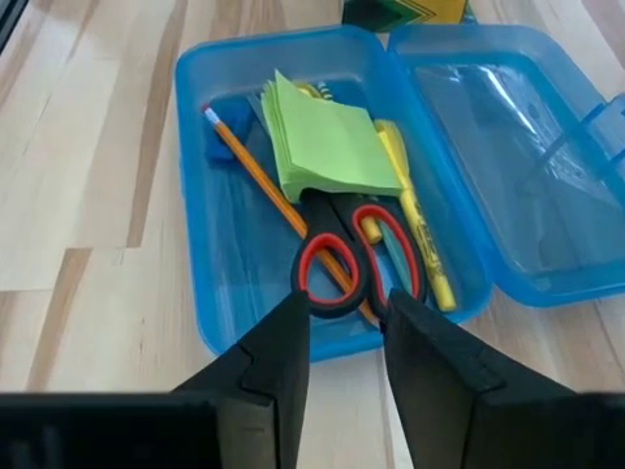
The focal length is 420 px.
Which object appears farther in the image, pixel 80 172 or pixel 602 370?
pixel 80 172

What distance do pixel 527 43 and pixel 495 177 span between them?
0.459ft

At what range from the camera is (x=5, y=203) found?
260 millimetres

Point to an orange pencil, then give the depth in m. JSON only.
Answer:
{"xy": [264, 184], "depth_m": 0.261}

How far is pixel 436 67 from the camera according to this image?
337 mm

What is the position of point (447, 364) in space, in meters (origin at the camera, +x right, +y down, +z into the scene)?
(0.021, 0.021, 0.067)

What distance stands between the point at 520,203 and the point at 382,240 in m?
0.100

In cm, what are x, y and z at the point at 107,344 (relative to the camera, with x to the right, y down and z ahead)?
(-10.8, 5.8, 21.8)

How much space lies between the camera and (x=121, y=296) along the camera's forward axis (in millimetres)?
231

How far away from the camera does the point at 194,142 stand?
0.279 meters

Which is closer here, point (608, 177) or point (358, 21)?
point (608, 177)

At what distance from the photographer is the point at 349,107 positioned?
0.284 m

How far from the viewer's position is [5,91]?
1.023 ft

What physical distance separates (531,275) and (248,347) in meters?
0.222

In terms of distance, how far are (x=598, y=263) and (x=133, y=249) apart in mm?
274

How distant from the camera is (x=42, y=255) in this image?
0.796 feet

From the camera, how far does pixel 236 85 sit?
12.18 inches
